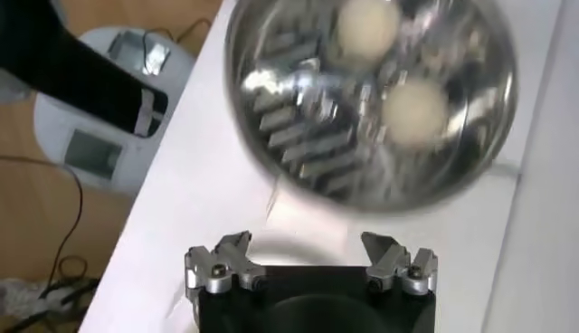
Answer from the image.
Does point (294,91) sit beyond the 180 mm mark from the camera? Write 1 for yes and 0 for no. 1
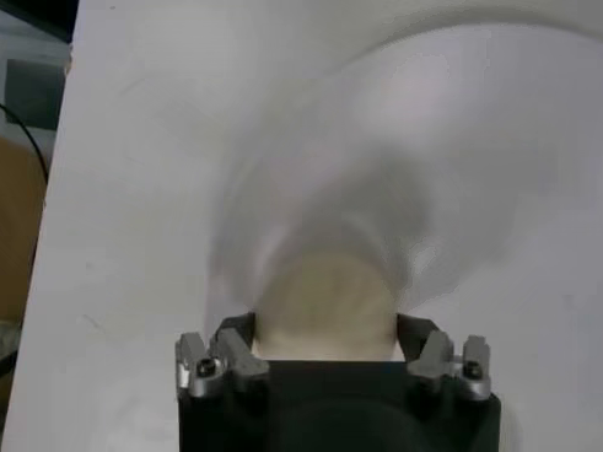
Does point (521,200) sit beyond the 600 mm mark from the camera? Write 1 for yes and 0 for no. 0
